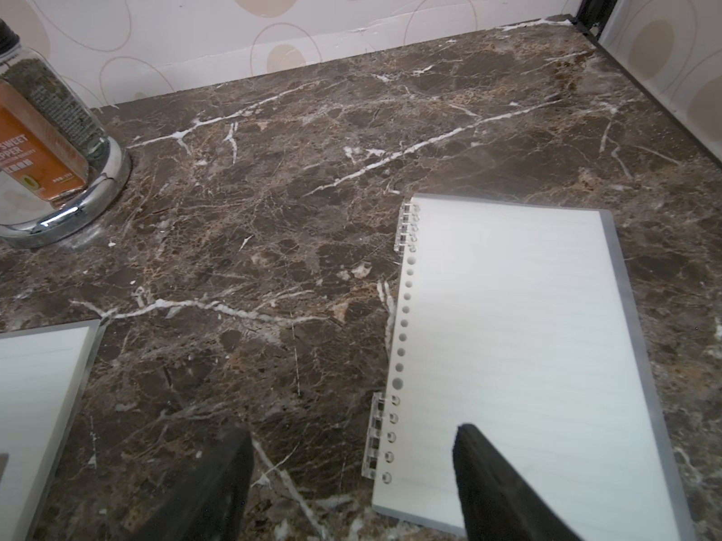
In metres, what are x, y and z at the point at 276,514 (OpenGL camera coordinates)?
(-0.048, -0.129, -0.171)

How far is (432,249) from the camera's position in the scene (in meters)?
0.24

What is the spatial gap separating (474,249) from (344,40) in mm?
363

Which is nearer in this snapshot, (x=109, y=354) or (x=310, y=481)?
(x=310, y=481)

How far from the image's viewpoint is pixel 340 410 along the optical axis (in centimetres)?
19.5

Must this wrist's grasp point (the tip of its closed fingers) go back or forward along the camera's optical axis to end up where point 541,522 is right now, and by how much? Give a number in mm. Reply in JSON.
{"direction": "back", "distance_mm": 34}

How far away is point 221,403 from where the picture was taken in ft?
0.67

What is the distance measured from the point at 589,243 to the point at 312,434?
233 mm

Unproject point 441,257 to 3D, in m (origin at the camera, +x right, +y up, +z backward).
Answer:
(0.061, 0.010, -0.233)

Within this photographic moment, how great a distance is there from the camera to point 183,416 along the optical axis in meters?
0.20

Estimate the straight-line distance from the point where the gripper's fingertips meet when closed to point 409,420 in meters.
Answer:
0.10

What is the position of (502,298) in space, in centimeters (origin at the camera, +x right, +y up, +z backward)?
(9.9, -1.8, -21.6)

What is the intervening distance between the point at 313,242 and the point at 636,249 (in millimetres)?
247

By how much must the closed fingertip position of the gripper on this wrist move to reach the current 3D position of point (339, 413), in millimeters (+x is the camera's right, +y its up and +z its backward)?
(-12, -35, -98)

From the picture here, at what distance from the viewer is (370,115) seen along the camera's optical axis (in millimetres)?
338

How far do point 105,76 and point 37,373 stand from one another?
40.2 centimetres

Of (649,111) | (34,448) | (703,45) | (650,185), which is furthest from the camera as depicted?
(703,45)

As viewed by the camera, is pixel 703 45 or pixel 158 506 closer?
pixel 158 506

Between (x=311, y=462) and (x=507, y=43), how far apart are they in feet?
1.55

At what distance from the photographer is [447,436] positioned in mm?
179

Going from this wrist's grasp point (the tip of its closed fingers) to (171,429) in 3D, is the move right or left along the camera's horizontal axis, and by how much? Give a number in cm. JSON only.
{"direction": "left", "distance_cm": 12.4}

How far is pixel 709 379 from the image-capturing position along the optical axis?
0.18 m

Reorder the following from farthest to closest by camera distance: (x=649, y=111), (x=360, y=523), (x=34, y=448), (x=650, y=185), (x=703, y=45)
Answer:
(x=703, y=45) > (x=649, y=111) > (x=650, y=185) > (x=34, y=448) > (x=360, y=523)

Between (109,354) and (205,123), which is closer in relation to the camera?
(109,354)

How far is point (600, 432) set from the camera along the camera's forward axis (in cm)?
17.5

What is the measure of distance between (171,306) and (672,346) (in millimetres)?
353

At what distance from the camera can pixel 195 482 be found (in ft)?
0.23
